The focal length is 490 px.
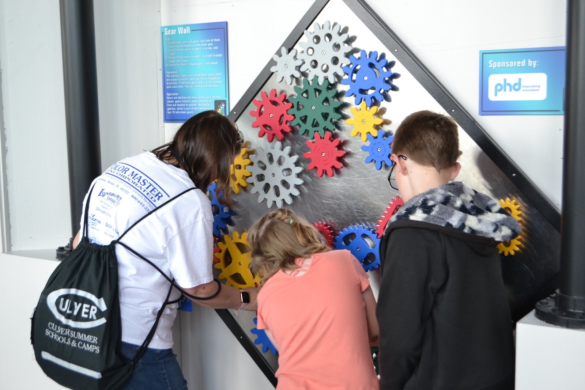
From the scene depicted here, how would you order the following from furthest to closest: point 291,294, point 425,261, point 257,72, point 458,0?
point 257,72, point 458,0, point 291,294, point 425,261

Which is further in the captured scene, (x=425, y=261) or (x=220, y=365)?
(x=220, y=365)

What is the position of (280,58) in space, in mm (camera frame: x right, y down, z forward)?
(-41, -486, 1756)

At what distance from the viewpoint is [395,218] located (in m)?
1.09

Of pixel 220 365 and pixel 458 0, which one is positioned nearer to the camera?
pixel 458 0

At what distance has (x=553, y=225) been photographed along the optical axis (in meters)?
1.41

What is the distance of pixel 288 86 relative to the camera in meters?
1.76

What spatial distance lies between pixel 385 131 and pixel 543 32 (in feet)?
1.73

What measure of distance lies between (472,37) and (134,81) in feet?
4.37

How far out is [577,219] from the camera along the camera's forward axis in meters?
1.09

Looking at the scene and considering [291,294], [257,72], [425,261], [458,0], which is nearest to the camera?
[425,261]

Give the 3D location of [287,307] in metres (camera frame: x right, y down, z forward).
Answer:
(-0.01, 0.29, 1.27)

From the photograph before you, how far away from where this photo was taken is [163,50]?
2053mm

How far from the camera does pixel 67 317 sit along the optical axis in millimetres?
1231

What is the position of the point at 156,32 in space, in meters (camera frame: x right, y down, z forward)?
(-0.57, -0.68, 2.06)

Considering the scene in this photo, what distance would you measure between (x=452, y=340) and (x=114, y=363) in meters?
0.81

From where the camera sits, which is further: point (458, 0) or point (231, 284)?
point (231, 284)

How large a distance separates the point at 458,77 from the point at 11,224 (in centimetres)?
177

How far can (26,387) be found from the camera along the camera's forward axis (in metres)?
1.95

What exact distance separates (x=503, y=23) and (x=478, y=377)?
1.02 m

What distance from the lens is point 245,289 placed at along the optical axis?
161 centimetres

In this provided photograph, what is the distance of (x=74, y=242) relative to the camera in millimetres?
1543

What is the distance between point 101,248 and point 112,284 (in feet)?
0.32
